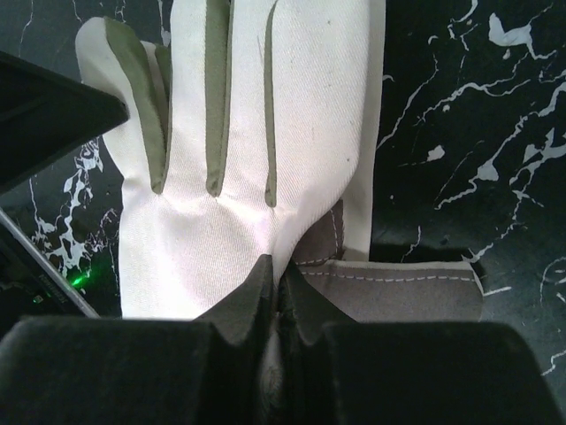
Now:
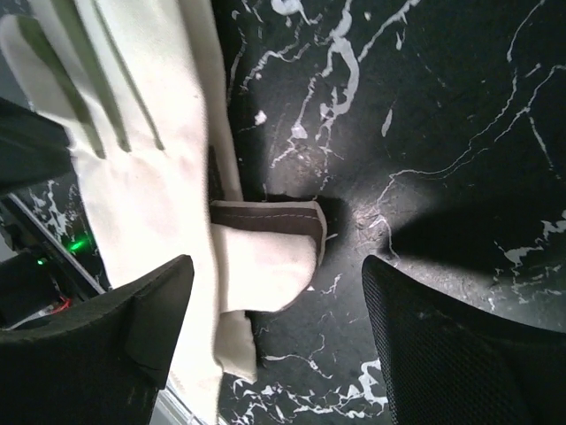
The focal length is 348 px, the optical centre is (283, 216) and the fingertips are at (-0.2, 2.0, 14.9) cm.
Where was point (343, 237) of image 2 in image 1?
[518, 293]
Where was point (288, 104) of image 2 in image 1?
[481, 141]
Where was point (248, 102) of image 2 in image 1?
[423, 135]
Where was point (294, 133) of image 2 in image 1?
[480, 173]
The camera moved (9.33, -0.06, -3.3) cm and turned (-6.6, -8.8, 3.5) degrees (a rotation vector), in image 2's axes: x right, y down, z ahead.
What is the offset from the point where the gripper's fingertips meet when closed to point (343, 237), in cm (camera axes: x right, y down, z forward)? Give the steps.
In image 1: (518, 293)
Lens distortion: small
With the camera's turn undone = (518, 293) rotated by (6.6, 8.8, -3.5) degrees = (604, 241)
Shift in x = 604 − 343 = 261 px
Pixels from centre = 604 − 283 = 321 px
Depth = (focal length × move right − pixels from centre × move ahead) ÷ shift = (348 × 9.33 − 321 × (-3.3)) ÷ 261 = (3246.84 − (-1059.3)) ÷ 261 = 4306.14 ÷ 261 = 16.5 cm
Right of the camera = (x − centre x) × depth ÷ focal length = (343 − 283) × 16.5 ÷ 348 = 2.8 cm
Down from the camera = (y − centre y) × depth ÷ focal length = (237 − 216) × 16.5 ÷ 348 = 1.0 cm
Offset = (right, down, depth) − fingertips = (2.8, 1.0, 16.5) − (-0.2, 2.0, 14.9) = (3.0, -1.0, 1.6) cm
Between the fingers? no
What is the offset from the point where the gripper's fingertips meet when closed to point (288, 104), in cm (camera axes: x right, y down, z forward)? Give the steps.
In image 1: (481, 141)
Lens distortion: small
With the camera's turn undone = (481, 141) rotated by (6.6, 8.8, -3.5) degrees = (561, 71)
Shift in x = 561 − 288 = 273 px
Pixels from centre = 561 − 283 = 278 px
Depth = (focal length × move right − pixels from centre × move ahead) ÷ shift = (348 × 9.33 − 278 × (-3.3)) ÷ 273 = (3246.84 − (-917.4)) ÷ 273 = 4164.24 ÷ 273 = 15.3 cm
Right of the camera = (x − centre x) × depth ÷ focal length = (288 − 283) × 15.3 ÷ 348 = 0.2 cm
Down from the camera = (y − centre y) × depth ÷ focal length = (104 − 216) × 15.3 ÷ 348 = -4.9 cm
Offset = (right, down, depth) − fingertips = (0.2, -4.9, 15.3) − (-0.2, 2.0, 14.9) = (0.4, -6.9, 0.4) cm
Between the fingers? no
